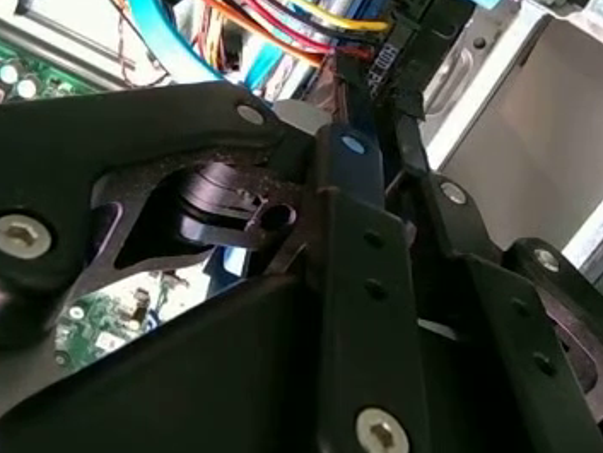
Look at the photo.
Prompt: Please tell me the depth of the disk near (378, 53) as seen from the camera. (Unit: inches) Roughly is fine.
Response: 6 inches

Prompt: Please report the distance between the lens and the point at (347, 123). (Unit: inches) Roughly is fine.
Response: 5 inches

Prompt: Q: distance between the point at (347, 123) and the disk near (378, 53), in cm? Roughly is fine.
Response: 4 centimetres

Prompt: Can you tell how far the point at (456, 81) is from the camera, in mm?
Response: 315 millimetres

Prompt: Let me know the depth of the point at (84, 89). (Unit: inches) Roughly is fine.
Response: 12 inches

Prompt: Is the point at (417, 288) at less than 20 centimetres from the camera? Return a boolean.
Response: true

